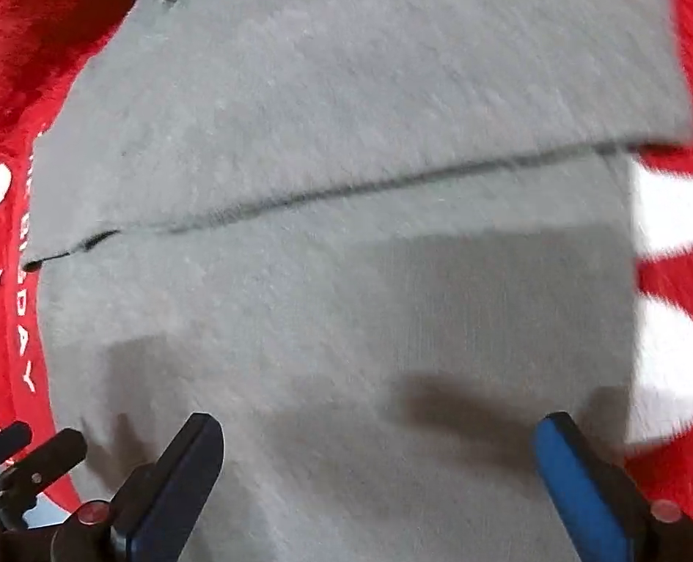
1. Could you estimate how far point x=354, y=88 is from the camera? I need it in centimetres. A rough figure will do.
17
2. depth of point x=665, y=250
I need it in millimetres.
113
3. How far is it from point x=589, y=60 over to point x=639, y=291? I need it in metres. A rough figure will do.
0.08
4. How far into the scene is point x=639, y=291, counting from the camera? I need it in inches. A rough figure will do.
5
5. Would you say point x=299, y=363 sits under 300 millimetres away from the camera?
Yes
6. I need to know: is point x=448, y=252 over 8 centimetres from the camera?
Yes
